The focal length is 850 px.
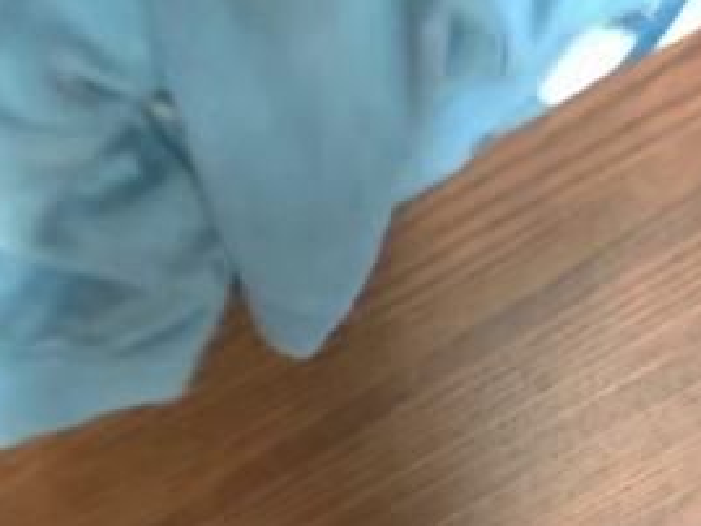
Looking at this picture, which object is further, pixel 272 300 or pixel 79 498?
pixel 79 498

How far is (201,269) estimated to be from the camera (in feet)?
0.793

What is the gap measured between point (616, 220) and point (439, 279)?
0.052 metres

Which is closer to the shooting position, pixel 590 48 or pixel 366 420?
pixel 590 48

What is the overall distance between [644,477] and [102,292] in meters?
0.175

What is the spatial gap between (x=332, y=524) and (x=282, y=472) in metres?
0.025

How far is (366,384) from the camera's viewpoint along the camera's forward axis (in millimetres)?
252

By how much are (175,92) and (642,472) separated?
0.179m

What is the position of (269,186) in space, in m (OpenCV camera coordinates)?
(-0.021, -0.020, 0.223)

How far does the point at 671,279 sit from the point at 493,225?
0.179 ft

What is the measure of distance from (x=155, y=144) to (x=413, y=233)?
7.3 centimetres

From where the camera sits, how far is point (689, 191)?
23.1 centimetres

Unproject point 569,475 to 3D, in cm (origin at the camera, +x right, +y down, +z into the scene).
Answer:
(7.0, 6.7, 26.1)

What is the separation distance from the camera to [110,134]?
23.0 cm

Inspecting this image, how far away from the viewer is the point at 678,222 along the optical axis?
234 mm

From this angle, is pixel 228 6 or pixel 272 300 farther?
pixel 272 300

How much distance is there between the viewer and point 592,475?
0.855 feet

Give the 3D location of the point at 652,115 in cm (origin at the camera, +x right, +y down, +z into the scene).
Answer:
(8.0, -3.9, 22.5)

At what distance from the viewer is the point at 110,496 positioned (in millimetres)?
267

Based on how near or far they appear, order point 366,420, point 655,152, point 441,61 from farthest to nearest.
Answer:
point 366,420
point 655,152
point 441,61

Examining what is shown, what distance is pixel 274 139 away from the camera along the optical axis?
0.719 feet

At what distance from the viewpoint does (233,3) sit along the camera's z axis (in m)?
0.212

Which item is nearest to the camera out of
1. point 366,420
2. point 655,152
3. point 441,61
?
point 441,61
